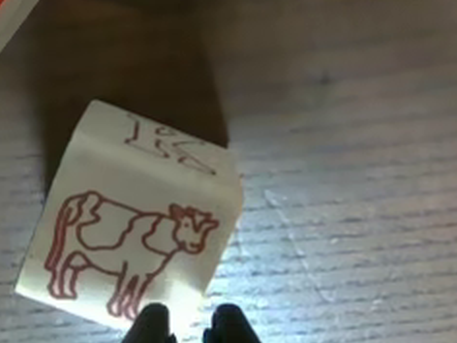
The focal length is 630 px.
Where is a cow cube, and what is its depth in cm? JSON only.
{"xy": [122, 225], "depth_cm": 10.0}
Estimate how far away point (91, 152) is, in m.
0.10
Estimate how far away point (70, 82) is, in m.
0.13
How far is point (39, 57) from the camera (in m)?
0.12
